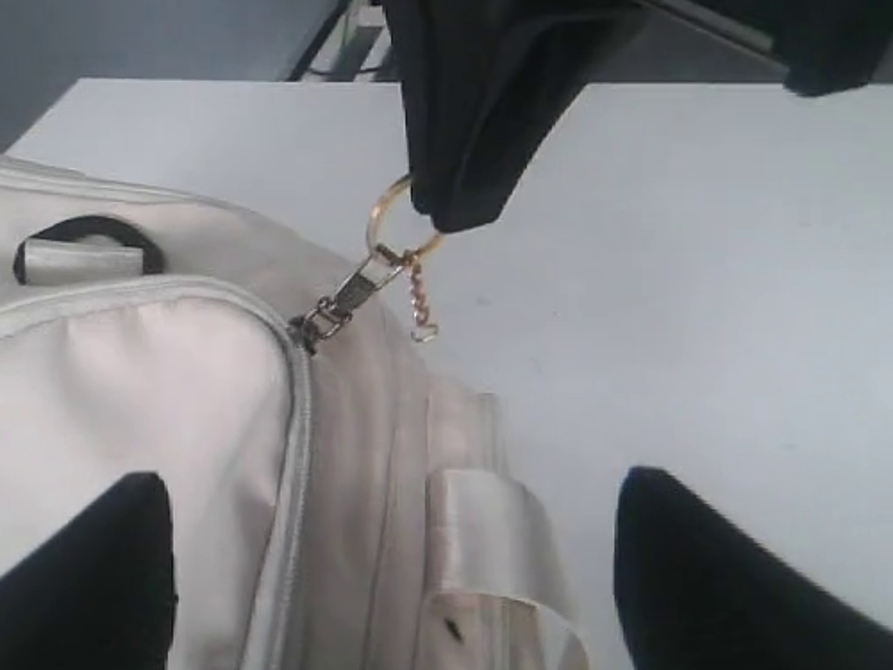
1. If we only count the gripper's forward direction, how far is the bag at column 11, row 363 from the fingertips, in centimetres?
14.4 centimetres
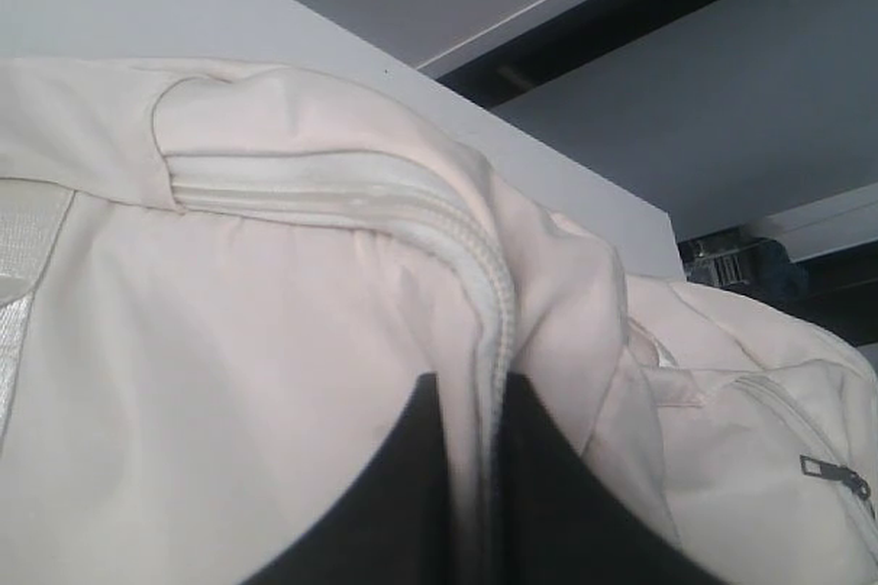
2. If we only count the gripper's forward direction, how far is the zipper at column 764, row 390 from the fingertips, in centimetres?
24.2 centimetres
